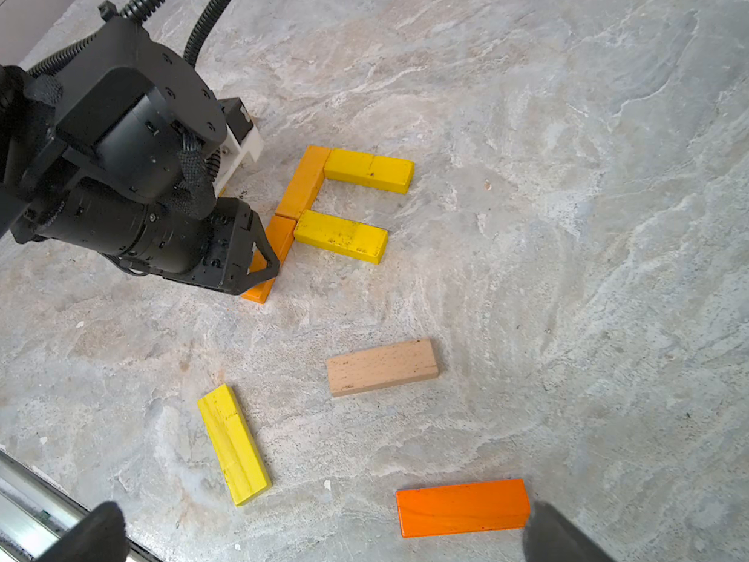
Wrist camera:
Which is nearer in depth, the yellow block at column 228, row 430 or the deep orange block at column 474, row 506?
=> The deep orange block is closest.
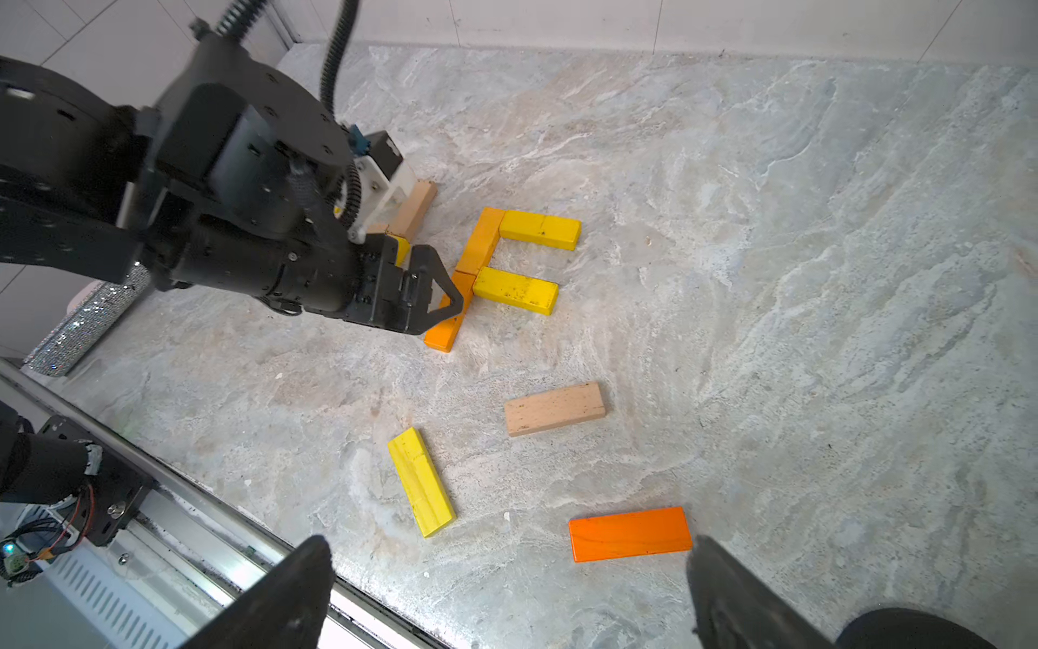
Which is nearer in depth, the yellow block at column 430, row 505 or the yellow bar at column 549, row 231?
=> The yellow block is closest.
